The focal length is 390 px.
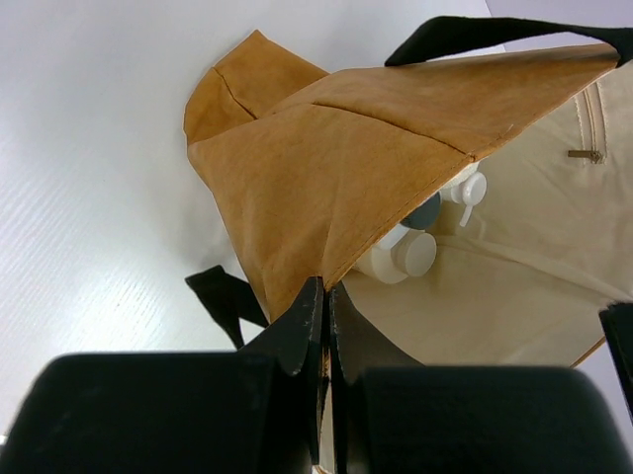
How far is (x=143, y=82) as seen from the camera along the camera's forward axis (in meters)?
0.307

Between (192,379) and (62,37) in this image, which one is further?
(62,37)

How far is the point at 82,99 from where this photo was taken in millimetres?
286

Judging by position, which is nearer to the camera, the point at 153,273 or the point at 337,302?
the point at 337,302

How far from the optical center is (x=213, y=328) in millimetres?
396

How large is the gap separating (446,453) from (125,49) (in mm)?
349

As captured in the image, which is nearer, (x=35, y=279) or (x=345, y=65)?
(x=35, y=279)

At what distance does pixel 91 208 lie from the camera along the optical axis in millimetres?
305

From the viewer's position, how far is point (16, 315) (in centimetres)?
29.2

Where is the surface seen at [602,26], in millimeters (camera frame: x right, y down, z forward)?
(349, -263, 475)

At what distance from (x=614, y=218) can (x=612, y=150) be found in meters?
0.051

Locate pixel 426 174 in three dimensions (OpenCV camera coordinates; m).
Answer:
(0.038, -0.023, 0.141)

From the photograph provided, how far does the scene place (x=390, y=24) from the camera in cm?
44.0

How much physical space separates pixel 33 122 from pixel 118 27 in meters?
0.095

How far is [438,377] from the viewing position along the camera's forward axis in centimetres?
3.4

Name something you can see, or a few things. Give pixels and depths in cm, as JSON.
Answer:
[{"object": "bag", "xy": [326, 168], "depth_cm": 18.0}]

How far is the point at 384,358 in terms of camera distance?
8.0cm

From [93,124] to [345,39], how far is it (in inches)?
10.38
